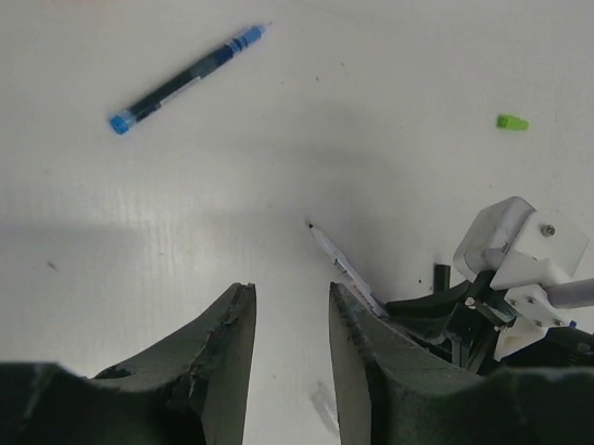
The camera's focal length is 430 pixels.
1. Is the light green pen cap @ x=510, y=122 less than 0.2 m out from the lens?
Nope
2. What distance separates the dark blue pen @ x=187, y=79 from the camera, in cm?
About 24.6 cm
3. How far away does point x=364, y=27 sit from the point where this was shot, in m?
About 0.329 m
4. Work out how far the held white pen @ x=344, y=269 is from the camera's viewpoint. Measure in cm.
About 32.6 cm
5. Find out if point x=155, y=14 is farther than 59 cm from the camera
Nope
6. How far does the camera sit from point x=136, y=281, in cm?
About 24.1 cm
